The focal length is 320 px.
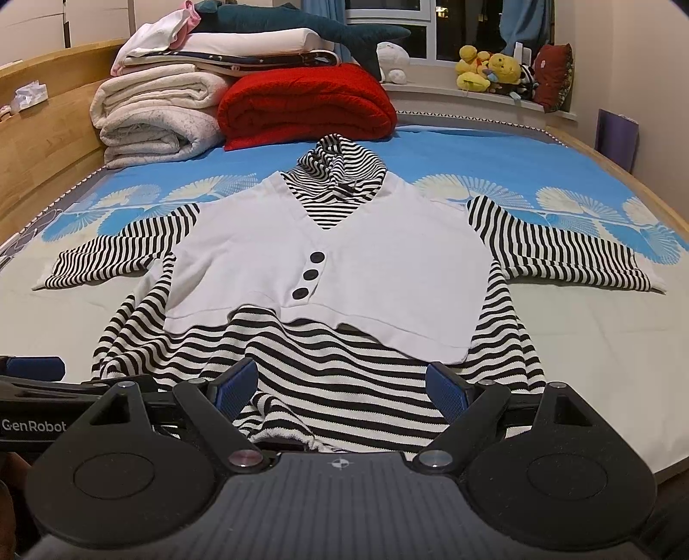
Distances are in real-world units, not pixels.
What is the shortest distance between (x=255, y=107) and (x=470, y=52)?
1094 mm

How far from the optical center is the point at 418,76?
1235mm

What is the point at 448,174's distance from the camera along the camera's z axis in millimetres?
685

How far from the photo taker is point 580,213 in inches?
21.53

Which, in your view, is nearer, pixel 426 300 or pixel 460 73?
pixel 426 300

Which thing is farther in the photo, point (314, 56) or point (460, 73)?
point (460, 73)

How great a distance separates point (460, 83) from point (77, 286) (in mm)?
1531

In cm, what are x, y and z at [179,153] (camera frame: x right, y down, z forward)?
(-55.3, -46.5, 90.0)

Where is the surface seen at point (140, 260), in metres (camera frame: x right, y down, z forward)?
(-0.332, -0.050, 0.443)

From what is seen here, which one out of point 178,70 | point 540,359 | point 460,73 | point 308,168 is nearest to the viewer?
point 540,359

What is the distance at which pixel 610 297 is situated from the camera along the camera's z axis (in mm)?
356

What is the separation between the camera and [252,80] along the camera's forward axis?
0.817m

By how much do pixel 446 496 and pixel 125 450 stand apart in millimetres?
64

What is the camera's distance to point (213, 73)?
0.845 meters

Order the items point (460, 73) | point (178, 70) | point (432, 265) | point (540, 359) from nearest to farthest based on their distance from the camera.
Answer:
point (540, 359) → point (432, 265) → point (178, 70) → point (460, 73)

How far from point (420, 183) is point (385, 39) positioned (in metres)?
0.641

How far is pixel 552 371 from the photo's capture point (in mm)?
282

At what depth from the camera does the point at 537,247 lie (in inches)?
16.83

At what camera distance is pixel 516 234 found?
448 mm

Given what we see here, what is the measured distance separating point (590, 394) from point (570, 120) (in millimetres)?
1470

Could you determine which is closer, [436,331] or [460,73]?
[436,331]

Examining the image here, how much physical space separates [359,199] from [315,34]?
752 mm

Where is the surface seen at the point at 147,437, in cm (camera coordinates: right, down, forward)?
(-4.4, 3.2, 5.6)
